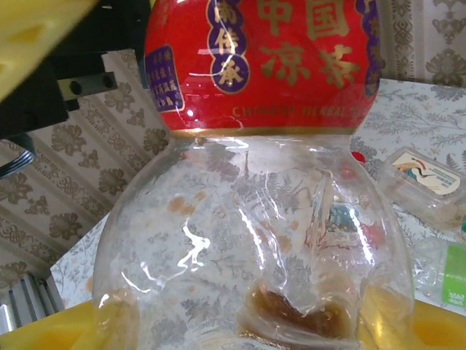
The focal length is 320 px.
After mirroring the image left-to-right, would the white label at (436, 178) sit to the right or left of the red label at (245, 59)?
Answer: Left.
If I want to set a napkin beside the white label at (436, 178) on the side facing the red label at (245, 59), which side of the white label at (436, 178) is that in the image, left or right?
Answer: Left.
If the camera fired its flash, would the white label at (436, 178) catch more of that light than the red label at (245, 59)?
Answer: No.
